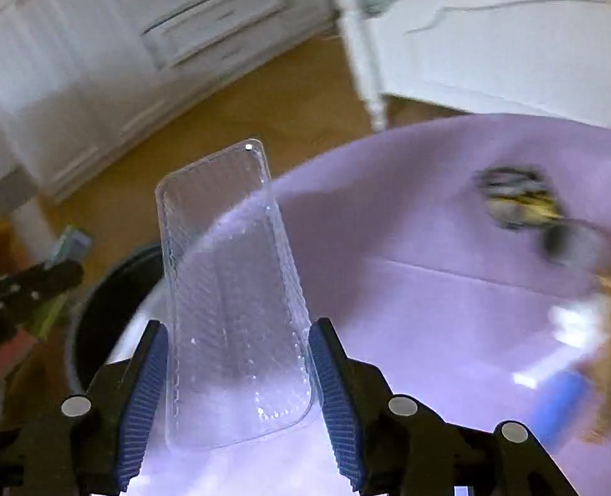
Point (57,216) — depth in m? Somewhere near 1.648 m.
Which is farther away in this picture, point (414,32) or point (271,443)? Point (414,32) is more distant.
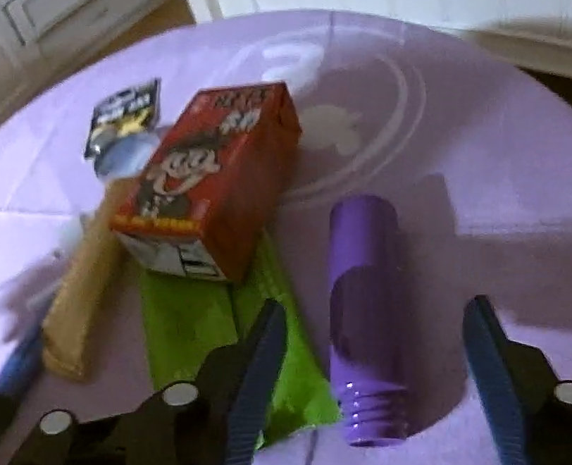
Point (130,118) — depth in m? Somewhere near 0.280 m.
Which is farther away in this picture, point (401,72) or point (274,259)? Point (401,72) is more distant.
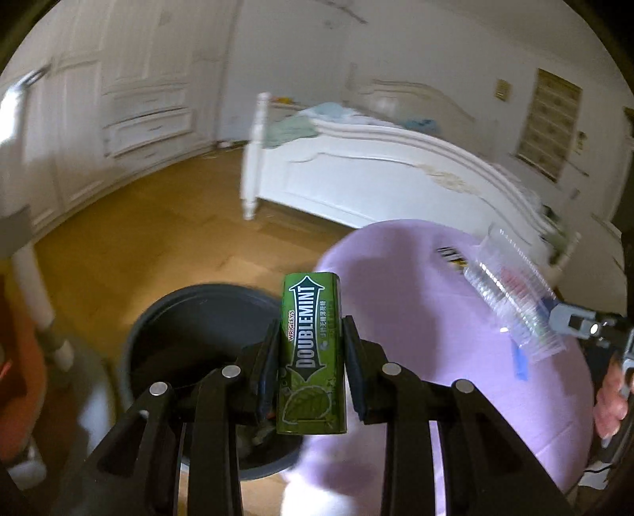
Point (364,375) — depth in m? Somewhere near 0.077 m.
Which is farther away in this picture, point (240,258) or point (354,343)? Point (240,258) is more distant.
